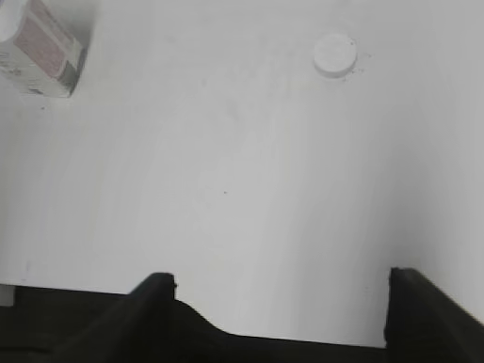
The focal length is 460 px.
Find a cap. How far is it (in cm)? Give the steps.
Location: (334, 53)
Endpoints: (313, 55), (357, 55)
Size in the image = 357 - 313 = 44 px
Physical size ≈ 4.0 cm
Depth = focal length × physical size / size in the image = 460 × 4.0 / 44 = 41.8 cm
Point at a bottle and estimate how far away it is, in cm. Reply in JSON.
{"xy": [35, 45], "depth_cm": 37.4}
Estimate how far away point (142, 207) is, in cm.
40.6
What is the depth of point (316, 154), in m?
0.407
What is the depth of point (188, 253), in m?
0.392
